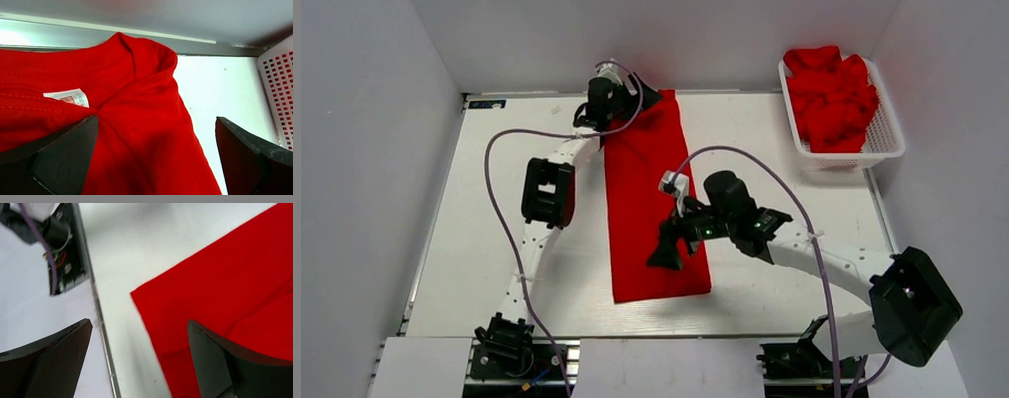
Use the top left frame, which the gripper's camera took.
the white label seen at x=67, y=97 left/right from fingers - 65mm left
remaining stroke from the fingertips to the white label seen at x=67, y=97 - 16mm
